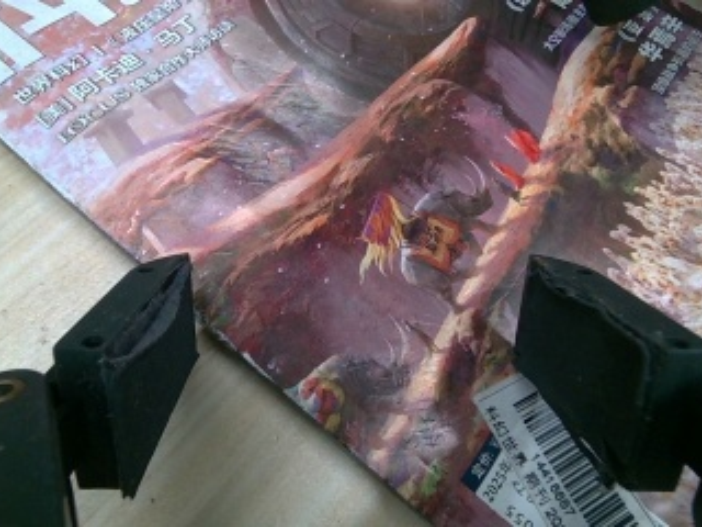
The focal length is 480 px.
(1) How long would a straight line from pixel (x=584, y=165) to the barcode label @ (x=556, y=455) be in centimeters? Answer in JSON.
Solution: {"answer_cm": 8}
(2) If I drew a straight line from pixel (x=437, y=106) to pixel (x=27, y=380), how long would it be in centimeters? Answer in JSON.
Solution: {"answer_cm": 13}
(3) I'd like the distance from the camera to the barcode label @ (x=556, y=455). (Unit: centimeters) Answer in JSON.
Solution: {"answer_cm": 11}
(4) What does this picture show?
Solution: A robot gripper's two black fingers are over a colourful illustrated magazine with Chinese text, lying on a light wooden surface.
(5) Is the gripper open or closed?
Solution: The gripper is open.
